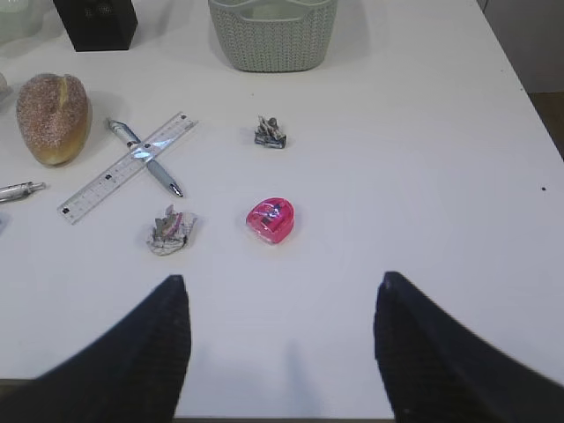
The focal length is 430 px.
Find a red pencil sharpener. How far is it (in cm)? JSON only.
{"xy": [270, 219], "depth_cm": 38.1}
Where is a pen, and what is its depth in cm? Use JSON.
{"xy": [124, 132], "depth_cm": 46.7}
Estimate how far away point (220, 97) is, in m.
0.513
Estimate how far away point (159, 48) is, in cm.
57.9
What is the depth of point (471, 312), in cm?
34.1
